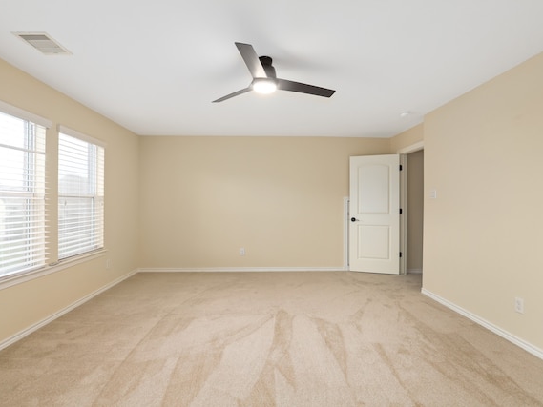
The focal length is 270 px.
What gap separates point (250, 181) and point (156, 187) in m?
1.63

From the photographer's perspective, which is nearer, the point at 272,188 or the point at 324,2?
the point at 324,2

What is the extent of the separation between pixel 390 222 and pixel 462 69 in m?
2.63

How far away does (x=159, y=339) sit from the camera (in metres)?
2.33

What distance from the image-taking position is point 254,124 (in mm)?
4003

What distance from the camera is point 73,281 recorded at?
118 inches

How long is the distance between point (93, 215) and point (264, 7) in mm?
3245

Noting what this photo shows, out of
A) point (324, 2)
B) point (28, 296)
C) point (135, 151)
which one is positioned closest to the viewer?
point (324, 2)

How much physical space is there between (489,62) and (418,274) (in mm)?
3347

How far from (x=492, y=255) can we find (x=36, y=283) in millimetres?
4267

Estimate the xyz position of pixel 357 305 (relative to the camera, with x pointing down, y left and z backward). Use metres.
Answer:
(1.18, -0.99, -3.15)

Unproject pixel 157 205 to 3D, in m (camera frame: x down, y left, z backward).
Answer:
(0.03, 1.96, -4.64)

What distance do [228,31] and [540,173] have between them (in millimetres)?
2551

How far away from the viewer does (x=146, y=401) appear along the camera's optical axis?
5.27 ft

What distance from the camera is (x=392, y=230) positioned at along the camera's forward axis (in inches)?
177

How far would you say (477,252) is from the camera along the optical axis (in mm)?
2731

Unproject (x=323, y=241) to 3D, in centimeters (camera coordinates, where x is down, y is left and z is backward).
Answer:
(67, -90, -476)

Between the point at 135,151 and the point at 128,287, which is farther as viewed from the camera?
the point at 135,151

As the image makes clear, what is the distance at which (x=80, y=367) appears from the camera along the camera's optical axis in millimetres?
1927

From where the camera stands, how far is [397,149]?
15.2ft

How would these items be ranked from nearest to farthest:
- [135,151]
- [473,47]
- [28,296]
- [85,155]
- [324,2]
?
[324,2]
[473,47]
[28,296]
[85,155]
[135,151]

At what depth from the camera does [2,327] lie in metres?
2.15

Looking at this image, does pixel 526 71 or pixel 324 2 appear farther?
pixel 526 71
